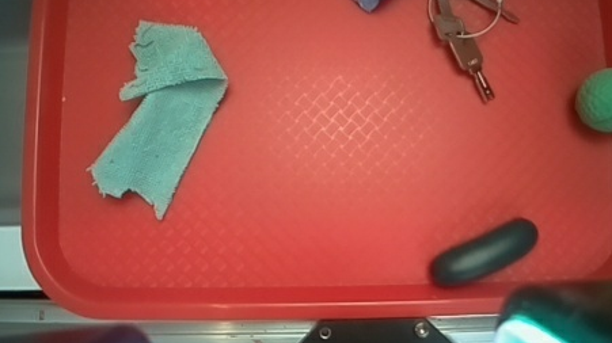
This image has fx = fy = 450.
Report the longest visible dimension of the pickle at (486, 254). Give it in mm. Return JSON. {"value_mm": 76}
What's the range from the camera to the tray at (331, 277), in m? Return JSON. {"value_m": 0.301}
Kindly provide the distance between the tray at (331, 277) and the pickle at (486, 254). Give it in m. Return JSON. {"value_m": 0.101}
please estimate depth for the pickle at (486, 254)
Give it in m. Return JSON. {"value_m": 0.281}
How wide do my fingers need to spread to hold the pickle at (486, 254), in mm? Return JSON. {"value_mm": 25}
